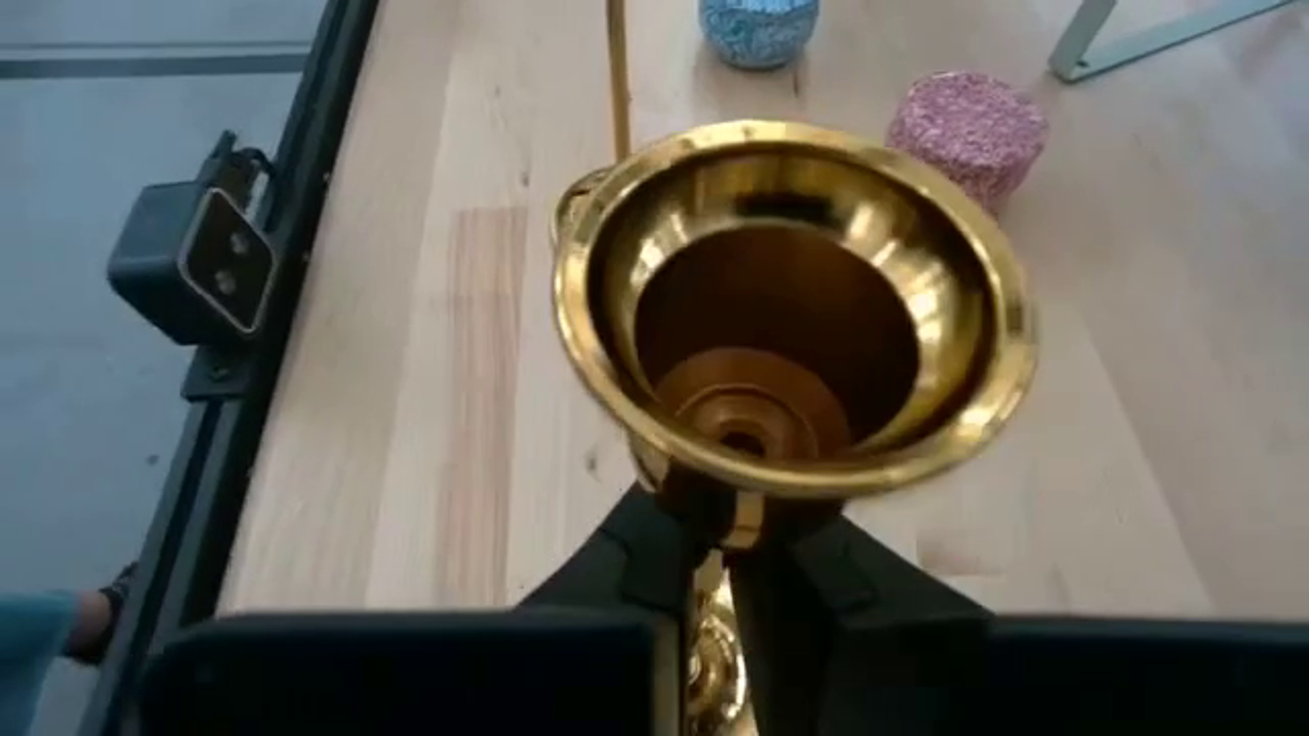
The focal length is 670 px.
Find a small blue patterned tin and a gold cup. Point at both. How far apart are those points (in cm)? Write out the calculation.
Small blue patterned tin: pixel (743, 39), depth ≈ 33.4 cm
Gold cup: pixel (792, 303), depth ≈ 8.7 cm
Difference in the image plane ≈ 16.0 cm
Depth difference = 33.4 − 8.7 = 24.7 cm
Straight-line distance = √(difference in the image plane² + depth difference²) = √(16.0² + 24.7²) = 29.4 cm
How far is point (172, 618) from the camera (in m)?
0.214
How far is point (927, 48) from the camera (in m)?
0.365
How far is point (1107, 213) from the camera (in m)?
0.304
